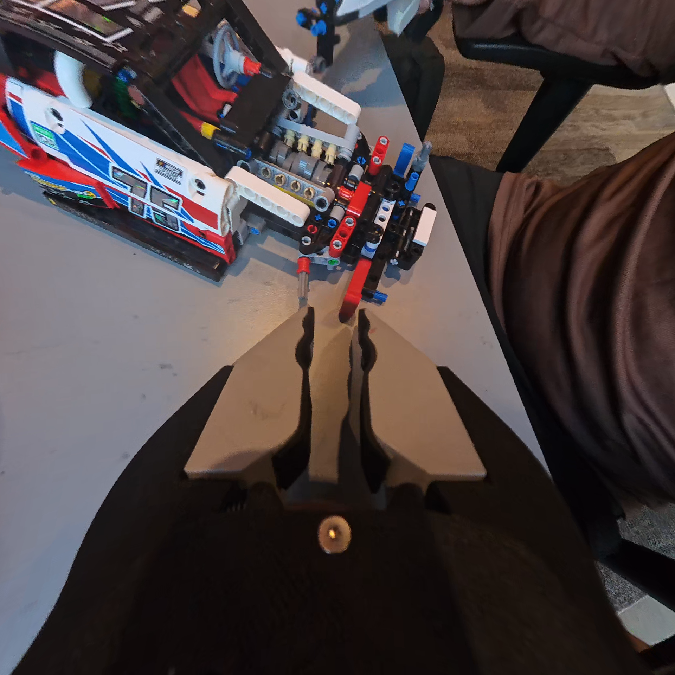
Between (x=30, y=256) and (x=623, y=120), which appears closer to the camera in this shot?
(x=30, y=256)

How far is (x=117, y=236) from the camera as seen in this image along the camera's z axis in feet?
0.510

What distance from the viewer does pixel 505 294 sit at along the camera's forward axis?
0.903ft

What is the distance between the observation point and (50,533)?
0.117 meters

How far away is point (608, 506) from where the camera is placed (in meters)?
0.265

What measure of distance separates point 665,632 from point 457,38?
1.489 metres

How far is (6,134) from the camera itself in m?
0.120

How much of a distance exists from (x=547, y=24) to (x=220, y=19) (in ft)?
1.117

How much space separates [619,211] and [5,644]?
0.415 m

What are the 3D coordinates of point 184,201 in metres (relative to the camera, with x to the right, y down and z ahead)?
(-0.068, -0.061, 0.126)

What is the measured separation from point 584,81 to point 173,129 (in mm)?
440

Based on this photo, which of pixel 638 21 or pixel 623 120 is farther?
pixel 623 120

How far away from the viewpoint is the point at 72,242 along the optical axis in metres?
0.150

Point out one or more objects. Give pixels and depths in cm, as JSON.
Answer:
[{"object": "red beam", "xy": [356, 288], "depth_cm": 16.0}]

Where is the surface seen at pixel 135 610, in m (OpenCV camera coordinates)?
(-0.030, 0.040, 0.042)

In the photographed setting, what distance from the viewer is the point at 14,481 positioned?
0.393 feet

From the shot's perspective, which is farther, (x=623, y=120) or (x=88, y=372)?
(x=623, y=120)

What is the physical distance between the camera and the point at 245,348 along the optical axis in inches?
5.98
